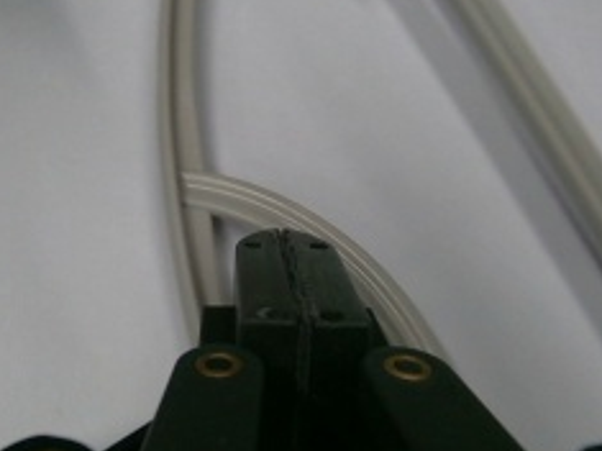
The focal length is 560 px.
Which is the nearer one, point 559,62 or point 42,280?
point 42,280

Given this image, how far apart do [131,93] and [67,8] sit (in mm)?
39

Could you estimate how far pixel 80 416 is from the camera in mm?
115

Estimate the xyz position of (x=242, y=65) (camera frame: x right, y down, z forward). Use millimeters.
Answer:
(-17, -45, 157)

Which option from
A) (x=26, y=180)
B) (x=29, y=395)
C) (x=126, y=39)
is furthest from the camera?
(x=126, y=39)

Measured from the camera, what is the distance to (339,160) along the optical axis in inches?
5.79

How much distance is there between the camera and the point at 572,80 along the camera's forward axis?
0.535 feet

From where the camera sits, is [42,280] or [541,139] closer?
[42,280]

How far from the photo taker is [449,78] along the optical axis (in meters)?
0.161

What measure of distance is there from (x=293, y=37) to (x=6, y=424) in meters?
0.126

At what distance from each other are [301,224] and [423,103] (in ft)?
0.175

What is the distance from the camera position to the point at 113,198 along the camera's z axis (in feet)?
0.450

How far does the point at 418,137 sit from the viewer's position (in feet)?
0.498

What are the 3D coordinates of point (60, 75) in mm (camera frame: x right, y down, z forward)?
(-69, -43, 151)

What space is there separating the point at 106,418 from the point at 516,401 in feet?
0.290

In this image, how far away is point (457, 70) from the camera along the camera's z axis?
162 millimetres

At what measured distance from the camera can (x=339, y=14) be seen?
0.168m

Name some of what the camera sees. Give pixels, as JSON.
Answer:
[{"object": "hanger", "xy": [298, 216]}]
